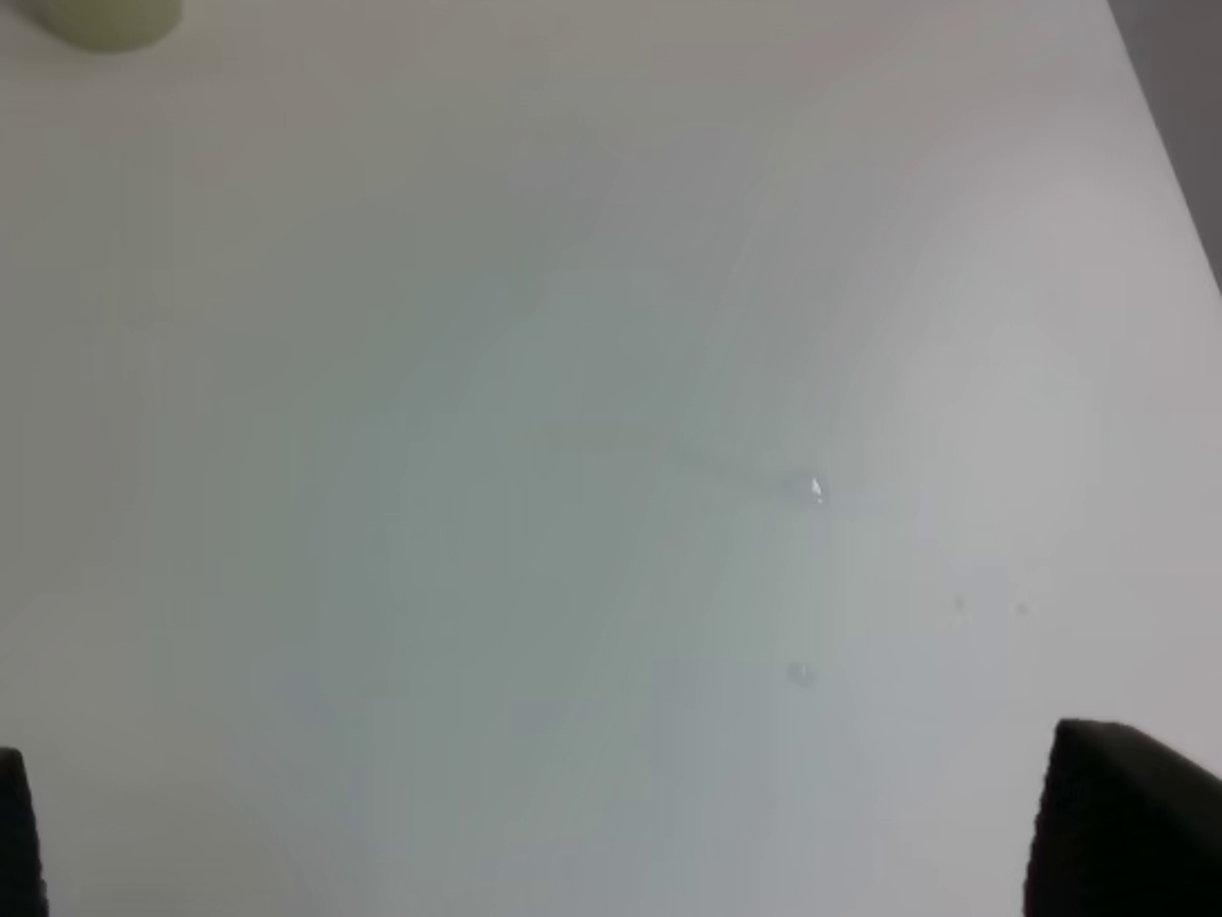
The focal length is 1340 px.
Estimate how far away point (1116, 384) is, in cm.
46.3
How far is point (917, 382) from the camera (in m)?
0.46
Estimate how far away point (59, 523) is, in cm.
40.5
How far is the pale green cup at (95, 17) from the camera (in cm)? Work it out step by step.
Actual size ≈ 5.1 cm
Opposite edges: (45, 17), (179, 17)
Apparent size = 179 - 45 = 134 px
Distance = focal length · actual size / apparent size = 1340 · 5.1 / 134 = 51.0 cm
